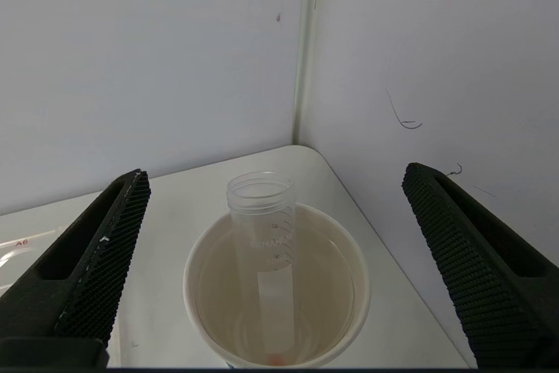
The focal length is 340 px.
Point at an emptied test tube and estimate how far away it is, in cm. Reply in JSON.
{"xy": [255, 246], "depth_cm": 15.8}
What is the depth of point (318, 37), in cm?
25.8
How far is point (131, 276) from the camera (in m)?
0.243
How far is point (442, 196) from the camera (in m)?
0.100
